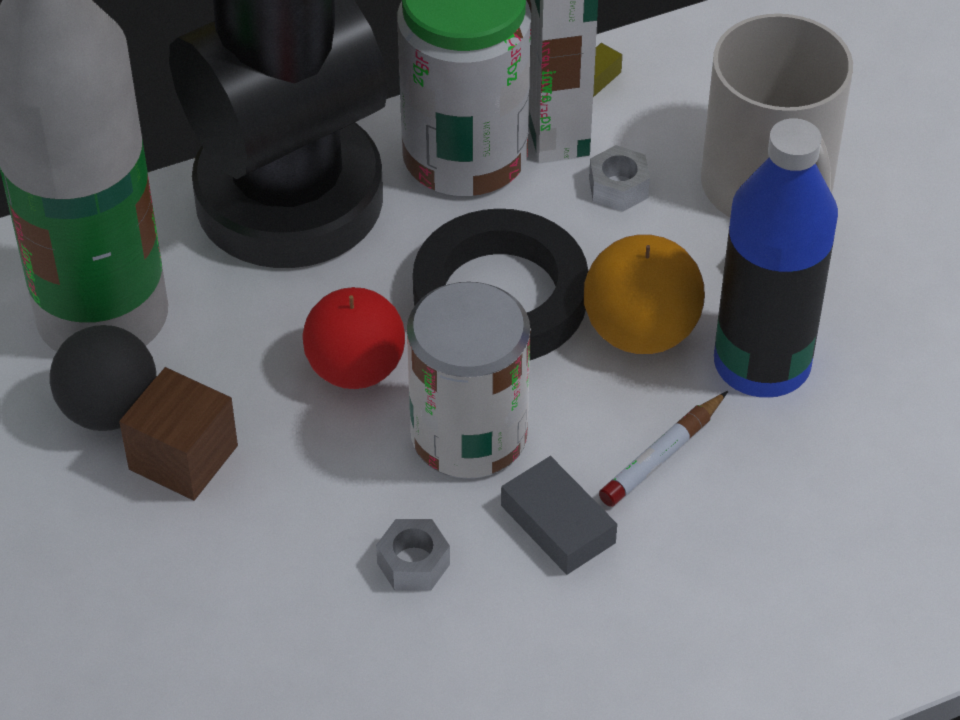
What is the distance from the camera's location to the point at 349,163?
62.57 inches

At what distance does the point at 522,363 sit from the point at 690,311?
0.469 feet

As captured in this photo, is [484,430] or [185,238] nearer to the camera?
[484,430]

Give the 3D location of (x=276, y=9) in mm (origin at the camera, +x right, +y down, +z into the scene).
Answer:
(-124, -213, 1422)

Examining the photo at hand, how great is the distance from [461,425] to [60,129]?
0.30 meters

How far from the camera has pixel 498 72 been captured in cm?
152.8

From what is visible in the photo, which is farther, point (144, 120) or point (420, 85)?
point (144, 120)

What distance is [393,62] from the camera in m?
2.56

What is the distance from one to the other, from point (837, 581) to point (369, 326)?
329mm

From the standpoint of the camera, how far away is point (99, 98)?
1357 mm

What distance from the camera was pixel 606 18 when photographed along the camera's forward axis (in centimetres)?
261.0

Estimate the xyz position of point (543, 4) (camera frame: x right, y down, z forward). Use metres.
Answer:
(0.041, -0.231, 1.523)

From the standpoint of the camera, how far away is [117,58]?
136.2 cm

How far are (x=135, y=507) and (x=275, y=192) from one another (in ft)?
0.79

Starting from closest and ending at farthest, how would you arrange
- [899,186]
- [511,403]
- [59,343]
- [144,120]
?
[511,403]
[59,343]
[899,186]
[144,120]

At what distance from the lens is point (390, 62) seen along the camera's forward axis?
2565 millimetres

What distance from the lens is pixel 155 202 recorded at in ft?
5.30
